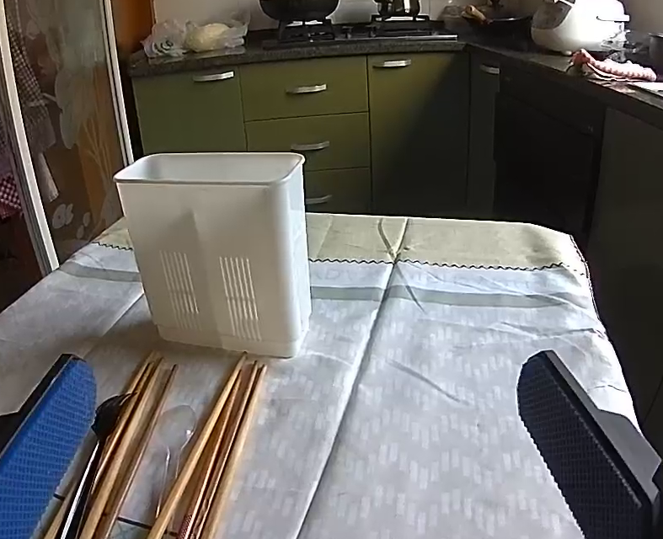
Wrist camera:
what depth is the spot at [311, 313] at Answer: around 0.460 m
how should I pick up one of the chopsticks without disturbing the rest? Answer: Close gently on a single stick near one end and lift it slowly, since they lie close together and could roll.
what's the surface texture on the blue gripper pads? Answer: They're covered in a fine grid of small raised bumps.
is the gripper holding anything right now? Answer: No, the jaws are open with nothing between them being gripped.
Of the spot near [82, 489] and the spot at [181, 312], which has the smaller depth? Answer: the spot near [82, 489]
